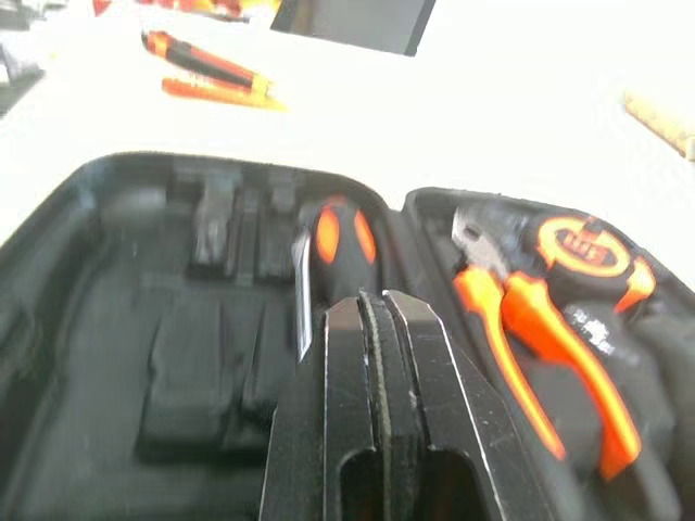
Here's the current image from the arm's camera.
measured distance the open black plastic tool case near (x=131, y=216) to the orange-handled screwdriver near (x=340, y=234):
10 cm
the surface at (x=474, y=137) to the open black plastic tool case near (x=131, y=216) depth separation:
21 cm
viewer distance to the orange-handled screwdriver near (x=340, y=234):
19 cm
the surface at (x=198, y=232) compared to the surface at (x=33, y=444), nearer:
the surface at (x=33, y=444)
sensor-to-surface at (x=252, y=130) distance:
32 cm
